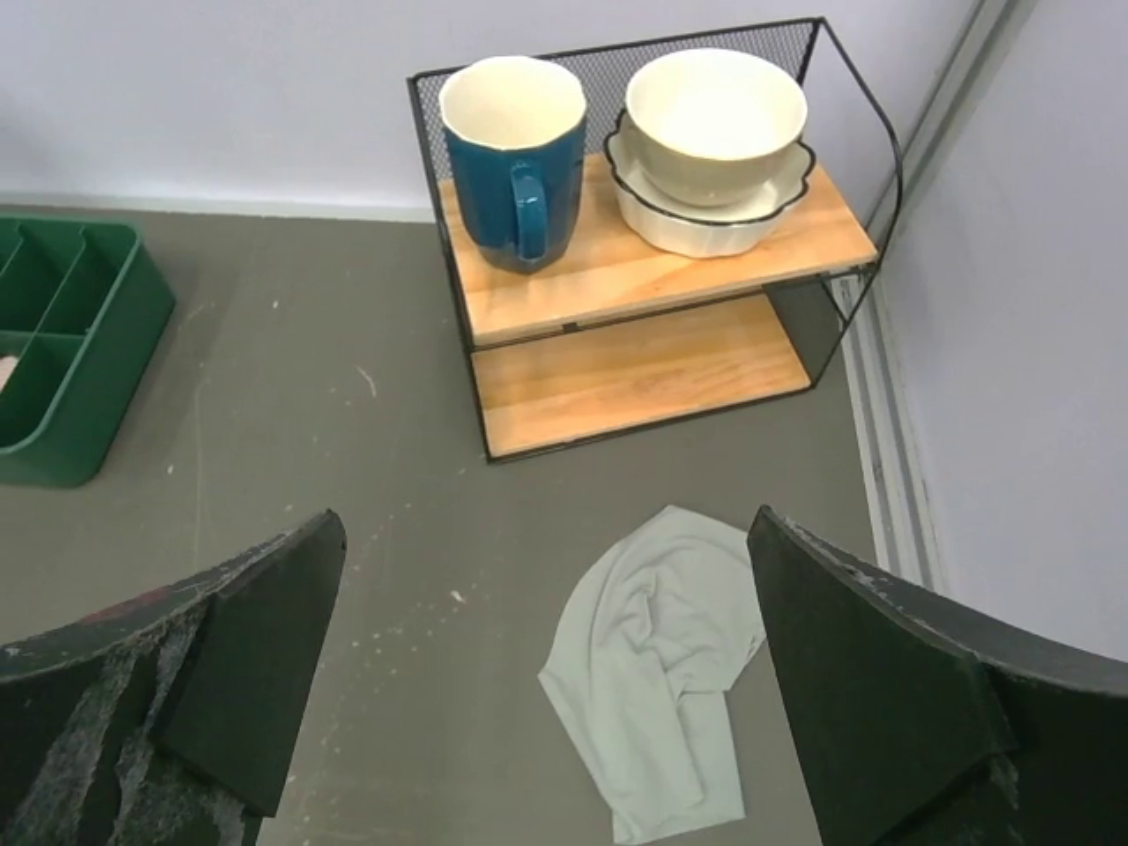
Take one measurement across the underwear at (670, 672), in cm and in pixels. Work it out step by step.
Real size ~ 15.2 cm
Edge pixels: (547, 696), (753, 657)
Size in pixels = sqrt((753 - 547)**2 + (696 - 657)**2) = 210 px
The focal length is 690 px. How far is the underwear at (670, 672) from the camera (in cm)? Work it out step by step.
Distance = focal length * real size / size in pixels = 690 * 15.2 / 210 = 49.9 cm
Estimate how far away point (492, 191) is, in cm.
39.1
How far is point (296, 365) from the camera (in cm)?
63.4
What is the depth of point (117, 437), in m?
0.59
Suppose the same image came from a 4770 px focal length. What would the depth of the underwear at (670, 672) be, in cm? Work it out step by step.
Distance = focal length * real size / size in pixels = 4770 * 15.2 / 210 = 345.3 cm
